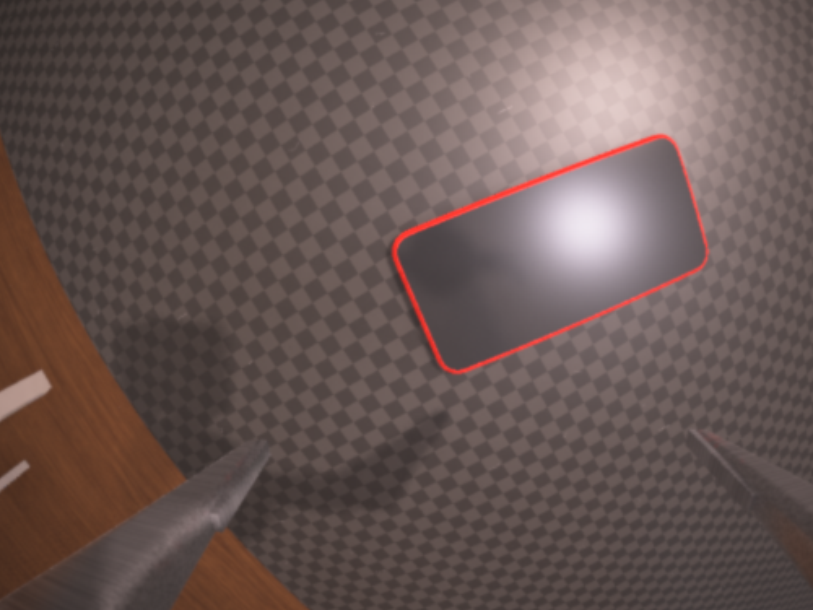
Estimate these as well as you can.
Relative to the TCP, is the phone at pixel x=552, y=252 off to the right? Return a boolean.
true
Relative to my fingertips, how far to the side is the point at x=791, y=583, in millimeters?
Maybe 307 mm to the right.
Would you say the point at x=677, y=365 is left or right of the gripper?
The answer is right.
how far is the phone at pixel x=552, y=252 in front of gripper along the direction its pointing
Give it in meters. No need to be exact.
Estimated 0.11 m.
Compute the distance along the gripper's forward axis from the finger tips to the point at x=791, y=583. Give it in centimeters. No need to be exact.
12 cm more.
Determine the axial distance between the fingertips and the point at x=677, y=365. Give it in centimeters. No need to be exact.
12 cm.
